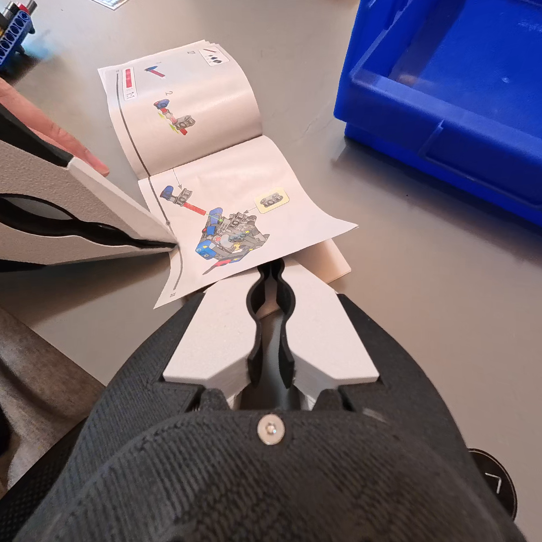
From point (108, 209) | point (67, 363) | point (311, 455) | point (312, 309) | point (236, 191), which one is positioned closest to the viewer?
point (311, 455)

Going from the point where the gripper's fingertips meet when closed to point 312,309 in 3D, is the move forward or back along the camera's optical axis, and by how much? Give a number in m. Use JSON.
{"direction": "back", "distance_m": 0.066}

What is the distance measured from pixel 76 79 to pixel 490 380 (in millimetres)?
393

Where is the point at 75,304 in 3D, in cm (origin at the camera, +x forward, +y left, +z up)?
(14.5, 12.5, -2.1)

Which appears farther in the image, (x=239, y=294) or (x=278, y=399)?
(x=278, y=399)

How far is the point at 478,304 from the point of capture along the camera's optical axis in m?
0.14

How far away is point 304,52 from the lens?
0.716ft

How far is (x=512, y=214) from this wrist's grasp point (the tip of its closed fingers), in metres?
0.18

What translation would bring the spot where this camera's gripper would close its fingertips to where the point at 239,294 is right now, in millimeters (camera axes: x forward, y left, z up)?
(-59, 13, -24)

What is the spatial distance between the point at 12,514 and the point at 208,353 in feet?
0.63

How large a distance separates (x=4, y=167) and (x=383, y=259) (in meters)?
0.20

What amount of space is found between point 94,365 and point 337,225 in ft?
0.53

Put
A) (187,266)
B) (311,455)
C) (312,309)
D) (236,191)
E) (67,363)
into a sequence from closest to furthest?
(311,455)
(312,309)
(187,266)
(236,191)
(67,363)

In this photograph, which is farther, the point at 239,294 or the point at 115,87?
the point at 115,87

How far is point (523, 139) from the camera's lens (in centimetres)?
12.0

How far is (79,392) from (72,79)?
28.9cm

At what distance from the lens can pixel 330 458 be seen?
4.5 centimetres

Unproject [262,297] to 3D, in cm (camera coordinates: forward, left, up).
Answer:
(10.9, 0.4, -1.3)

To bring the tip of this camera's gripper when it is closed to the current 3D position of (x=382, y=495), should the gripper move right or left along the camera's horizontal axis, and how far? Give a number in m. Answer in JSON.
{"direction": "right", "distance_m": 0.020}

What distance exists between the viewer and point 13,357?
7.70 inches

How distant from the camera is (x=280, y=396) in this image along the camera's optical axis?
0.13 metres

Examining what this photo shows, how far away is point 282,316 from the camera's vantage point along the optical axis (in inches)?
5.63

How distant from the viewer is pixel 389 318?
14.3cm

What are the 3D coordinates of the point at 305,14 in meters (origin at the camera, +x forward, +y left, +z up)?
(0.236, -0.036, 0.266)

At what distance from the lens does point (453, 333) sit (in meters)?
0.14

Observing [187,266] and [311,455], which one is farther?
[187,266]

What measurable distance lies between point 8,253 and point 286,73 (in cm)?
24.5
